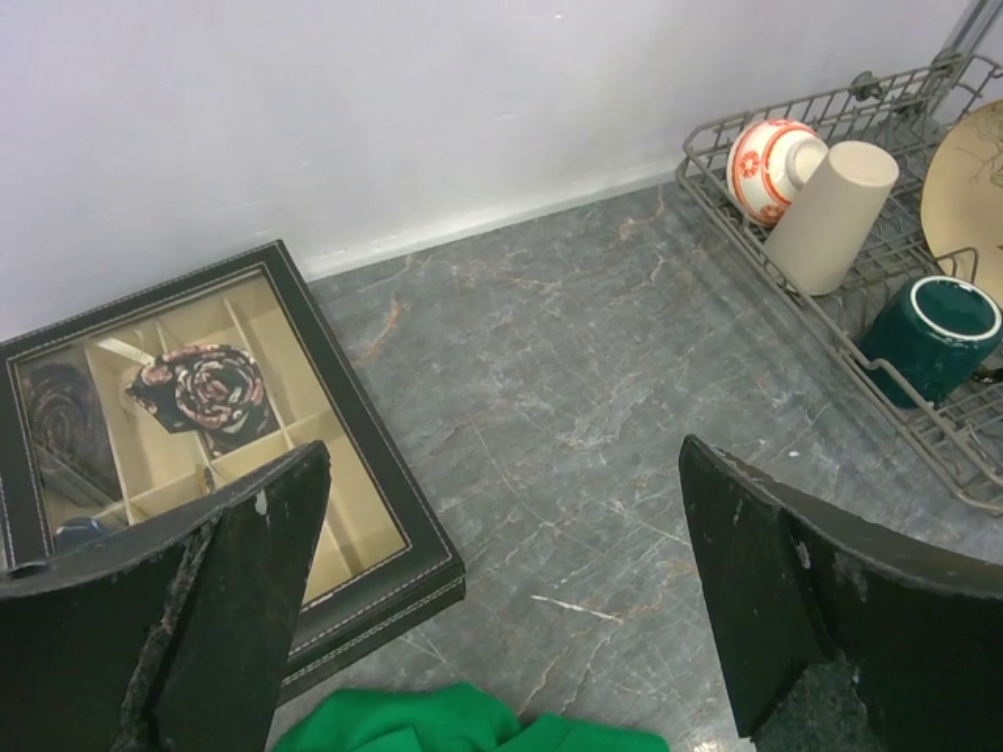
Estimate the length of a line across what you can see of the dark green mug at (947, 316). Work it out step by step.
Real size: about 9.2 cm
Edge pixels: (904, 376), (971, 284)
Apparent size = sqrt((971 - 904)^2 + (376 - 284)^2) = 114 px
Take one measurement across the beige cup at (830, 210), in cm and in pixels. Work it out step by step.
Real size: about 7.0 cm
Edge pixels: (802, 191), (865, 235)
Apparent size = sqrt((865 - 802)^2 + (235 - 191)^2) = 77 px
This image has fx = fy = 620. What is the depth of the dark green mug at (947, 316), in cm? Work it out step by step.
Distance = focal length * real size / apparent size = 620 * 9.2 / 114 = 50.0 cm
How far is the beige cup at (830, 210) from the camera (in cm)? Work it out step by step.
Distance = focal length * real size / apparent size = 620 * 7.0 / 77 = 56.4 cm
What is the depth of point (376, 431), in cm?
43.8
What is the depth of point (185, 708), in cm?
8.5
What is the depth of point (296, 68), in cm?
47.9
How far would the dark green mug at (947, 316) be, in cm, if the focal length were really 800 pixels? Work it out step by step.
Distance = focal length * real size / apparent size = 800 * 9.2 / 114 = 64.6 cm
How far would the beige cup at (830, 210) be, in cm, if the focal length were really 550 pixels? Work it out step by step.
Distance = focal length * real size / apparent size = 550 * 7.0 / 77 = 50.0 cm
